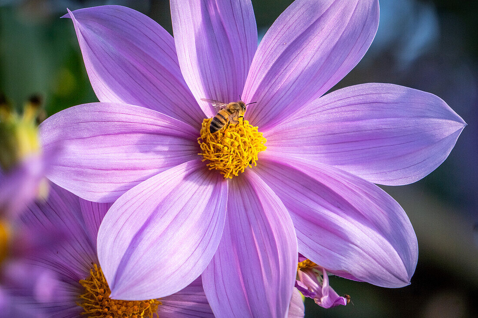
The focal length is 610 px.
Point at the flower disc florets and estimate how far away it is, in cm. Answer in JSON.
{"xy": [230, 147], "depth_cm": 18.5}
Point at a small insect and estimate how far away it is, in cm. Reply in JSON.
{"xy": [226, 113], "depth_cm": 17.9}
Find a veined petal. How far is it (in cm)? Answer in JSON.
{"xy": [373, 132], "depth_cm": 17.7}
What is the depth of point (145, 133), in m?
0.17
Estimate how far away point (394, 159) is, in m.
0.17
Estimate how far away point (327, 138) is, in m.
0.18
